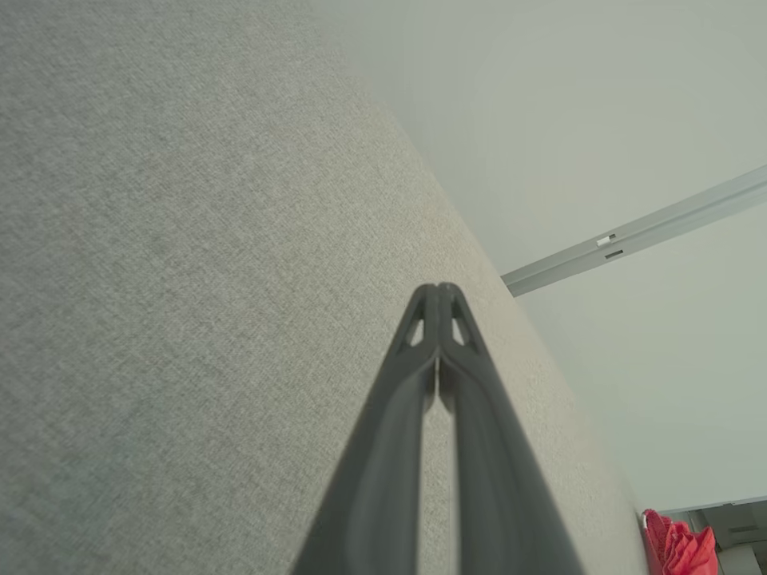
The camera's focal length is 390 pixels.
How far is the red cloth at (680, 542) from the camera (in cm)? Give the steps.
Actual span ≈ 9.9 cm
Edges: (648, 542), (714, 542)
Span in pixels = 714 - 648 = 66 px
Depth = focal length × actual span / span in pixels = 390 × 9.9 / 66 = 58.5 cm
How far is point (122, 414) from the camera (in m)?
0.125
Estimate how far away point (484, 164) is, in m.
0.737
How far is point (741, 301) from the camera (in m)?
0.782
